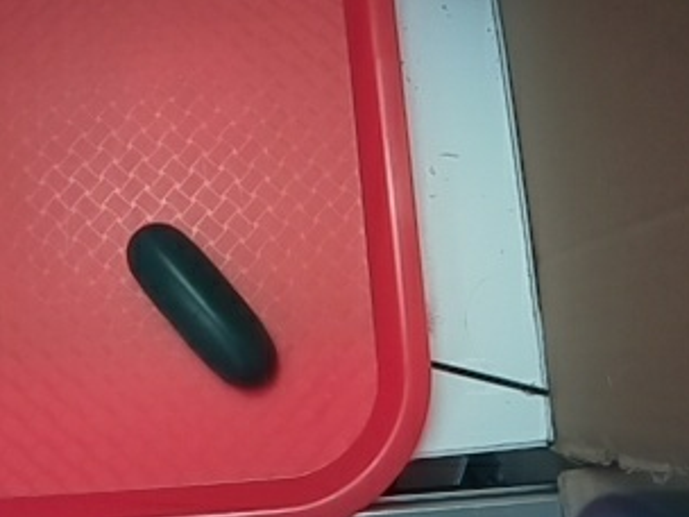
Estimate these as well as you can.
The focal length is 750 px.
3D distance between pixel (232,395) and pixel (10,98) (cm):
15.1
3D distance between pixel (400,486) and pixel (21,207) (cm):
19.0
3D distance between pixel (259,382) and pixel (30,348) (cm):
9.3
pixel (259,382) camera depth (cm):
28.4
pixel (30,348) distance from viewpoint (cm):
28.4
